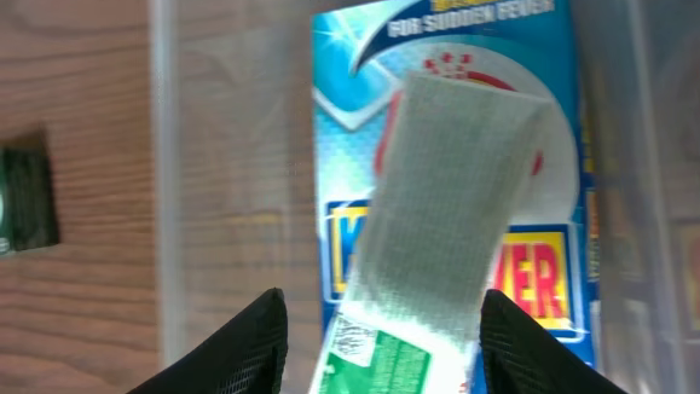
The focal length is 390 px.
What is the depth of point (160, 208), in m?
0.22
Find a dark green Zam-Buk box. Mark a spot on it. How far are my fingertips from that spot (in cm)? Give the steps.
Where the fingertips would meet: at (382, 322), depth ≈ 9.5 cm
Dark green Zam-Buk box: at (28, 215), depth ≈ 22.8 cm
Forward = object depth - fingertip depth = 22.8 - 9.5 = 13.3 cm
Right of the fingertips ≈ -20.8 cm
Down from the fingertips ≈ -1.3 cm
Total distance = √(forward² + right² + down²) = √(13.3² + (-20.8)² + (-1.3)²) = 24.7 cm
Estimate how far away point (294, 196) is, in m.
0.20
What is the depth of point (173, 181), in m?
0.22
